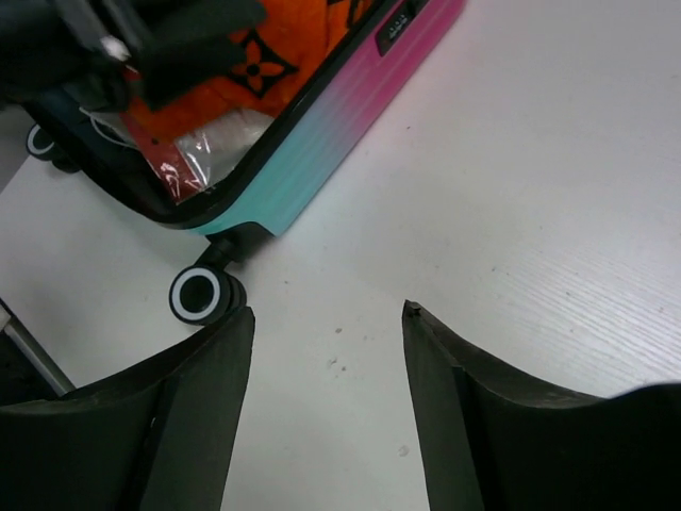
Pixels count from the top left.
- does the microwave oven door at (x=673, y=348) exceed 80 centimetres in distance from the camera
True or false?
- The camera can't see the microwave oven door from here.
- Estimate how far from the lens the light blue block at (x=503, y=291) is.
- There isn't a light blue block in this view.
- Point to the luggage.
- (x=352, y=96)
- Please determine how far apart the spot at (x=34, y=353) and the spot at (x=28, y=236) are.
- Roughly 15.7 centimetres in a straight line.
